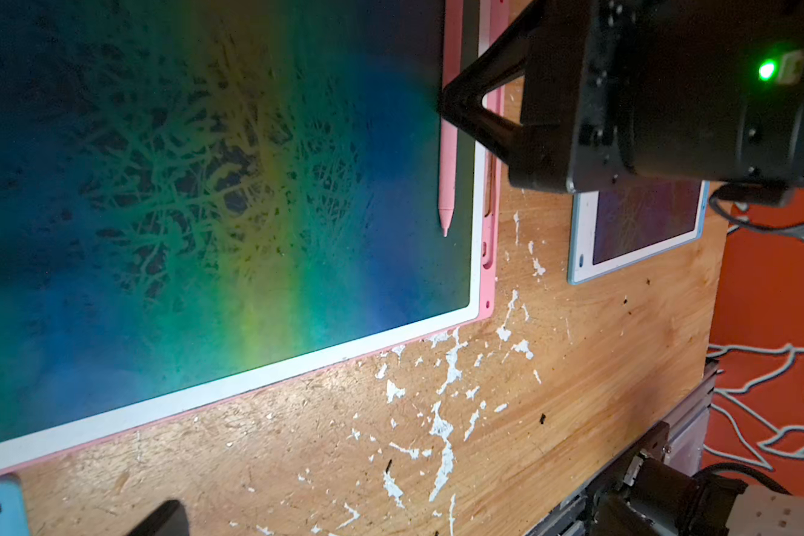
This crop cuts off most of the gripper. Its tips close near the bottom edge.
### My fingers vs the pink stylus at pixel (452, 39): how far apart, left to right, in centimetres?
Right: 3.3cm

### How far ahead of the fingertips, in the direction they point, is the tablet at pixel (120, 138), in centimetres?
~8.6cm

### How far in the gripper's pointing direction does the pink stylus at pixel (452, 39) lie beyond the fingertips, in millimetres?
~189mm

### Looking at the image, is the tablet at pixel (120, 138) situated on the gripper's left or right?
Left

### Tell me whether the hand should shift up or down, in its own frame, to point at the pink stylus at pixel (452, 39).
Up

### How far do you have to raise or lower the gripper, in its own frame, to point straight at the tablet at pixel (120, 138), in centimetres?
Up: 6.9cm

